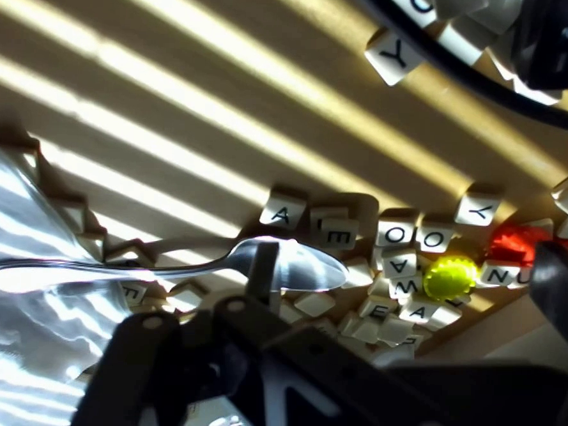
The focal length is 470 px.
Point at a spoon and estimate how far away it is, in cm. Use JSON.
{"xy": [310, 270], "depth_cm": 24.4}
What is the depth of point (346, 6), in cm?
17.5
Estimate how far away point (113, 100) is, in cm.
19.6
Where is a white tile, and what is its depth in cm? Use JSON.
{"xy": [392, 56], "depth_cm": 18.4}
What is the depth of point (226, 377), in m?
0.12
